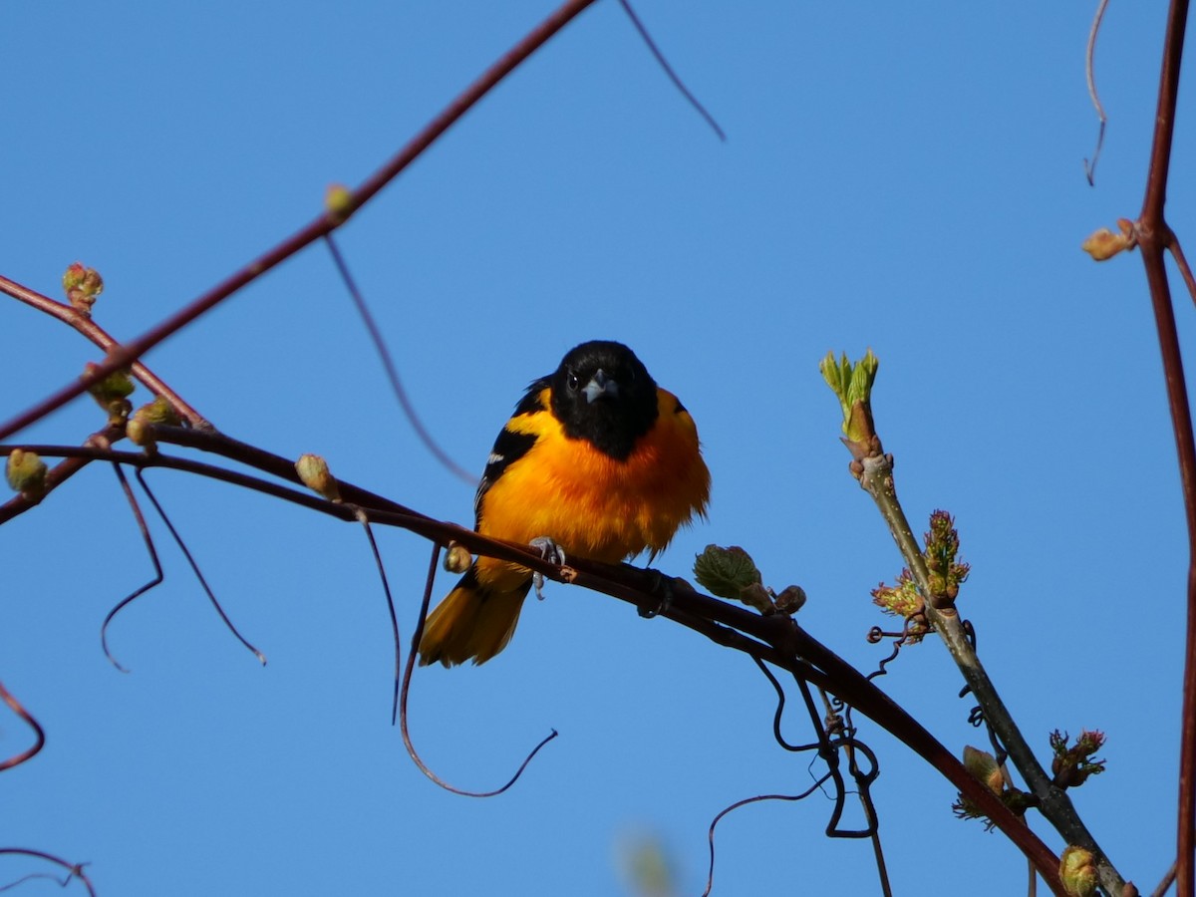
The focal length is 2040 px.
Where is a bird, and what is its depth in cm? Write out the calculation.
Location: (572, 488)
Edge pixels: (429, 663), (658, 388)
Span in the image = sqrt((658 - 429)**2 + (663 - 388)**2) = 358 px
True span ~ 11.0 cm
Depth = focal length * true span / span in the image = 2040 * 11.0 / 358 = 62.7 cm
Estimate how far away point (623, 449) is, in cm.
61.8
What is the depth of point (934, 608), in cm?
41.5
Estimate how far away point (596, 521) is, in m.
0.61
